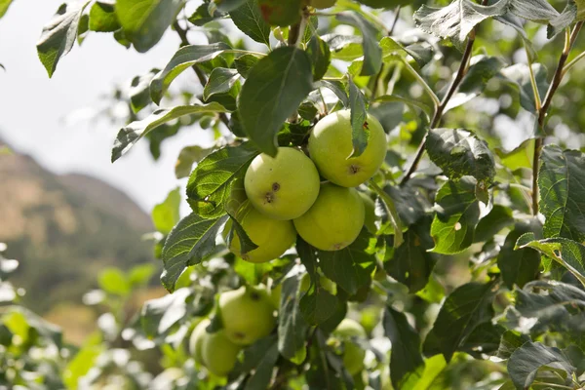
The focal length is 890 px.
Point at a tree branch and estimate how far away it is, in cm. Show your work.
Position in the image: (546, 107)
Endpoints: (532, 213), (579, 21)
Apparent size = √((579 − 532)² + (213 − 21)²) = 198 px
Physical size ≈ 19.1 cm
Distance from the camera = focal length × physical size ÷ apparent size = 890 × 19.1 ÷ 198 = 85.9 cm
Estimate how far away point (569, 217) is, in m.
0.779
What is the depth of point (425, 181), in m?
0.977
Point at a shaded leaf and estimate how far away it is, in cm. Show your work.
Position in the image: (274, 95)
Endpoints: (253, 140), (295, 48)
Apparent size = √((295 − 253)² + (140 − 48)²) = 101 px
Physical size ≈ 7.4 cm
Distance from the camera = focal length × physical size ÷ apparent size = 890 × 7.4 ÷ 101 = 65.2 cm
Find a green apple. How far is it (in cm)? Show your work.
Position in the image: (341, 149)
Endpoints: (311, 135), (381, 164)
Apparent size = √((381 − 311)² + (164 − 135)²) = 76 px
Physical size ≈ 6.4 cm
Distance from the camera = focal length × physical size ÷ apparent size = 890 × 6.4 ÷ 76 = 74.9 cm
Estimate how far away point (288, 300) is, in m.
0.957
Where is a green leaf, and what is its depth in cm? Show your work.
Position in the image: (155, 122)
Endpoints: (112, 148), (218, 103)
Apparent size = √((218 − 112)² + (148 − 103)²) = 115 px
Physical size ≈ 9.6 cm
Distance from the camera = focal length × physical size ÷ apparent size = 890 × 9.6 ÷ 115 = 74.3 cm
